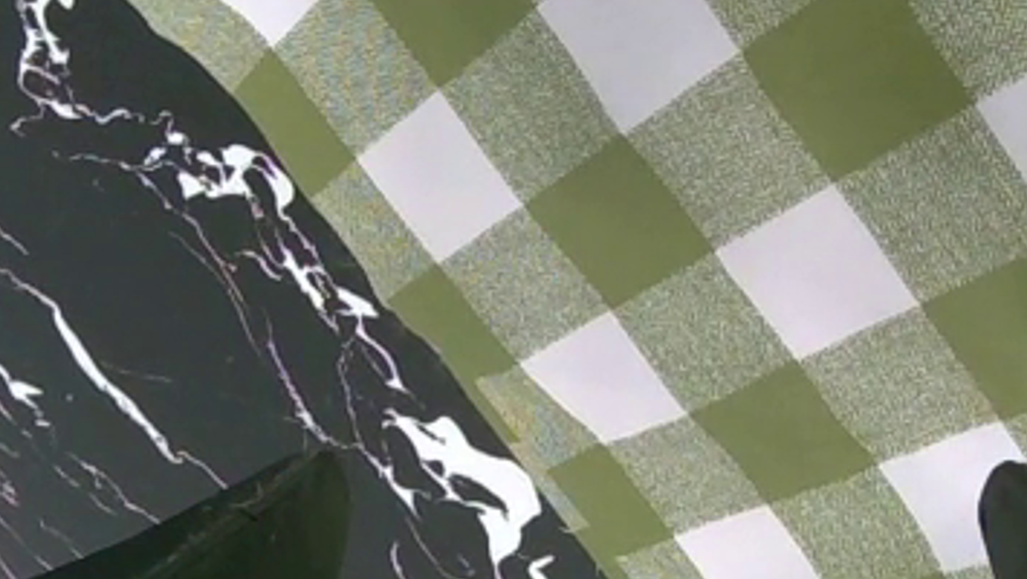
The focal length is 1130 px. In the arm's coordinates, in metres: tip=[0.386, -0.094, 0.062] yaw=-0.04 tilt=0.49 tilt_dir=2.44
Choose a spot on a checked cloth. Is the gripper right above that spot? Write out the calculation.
Checked cloth: at (863, 70)
Spot straight below the gripper: (782, 310)
Gap right in the picture ≈ 0.009 m
Gap up in the picture ≈ 0.042 m
Picture right, in the arm's axes = (cos(yaw), sin(yaw)) = (cos(-0.04), sin(-0.04)) = (0.999, -0.040)
Picture up, in the arm's axes = (-sin(yaw), cos(yaw)) = (0.040, 0.999)
Move = gap right × picture right + gap up × picture up = 0.009 × (0.999, -0.040) + 0.042 × (0.040, 0.999) = (0.011, 0.042) m
Target = tip + move = (0.386, -0.094) + (0.011, 0.042) = (0.397, -0.052) m
Length of the move = √(0.011² + 0.042²) = 0.043 m
Lined up (within 0.02 m)? 0.043 ≥ 0.02, so no
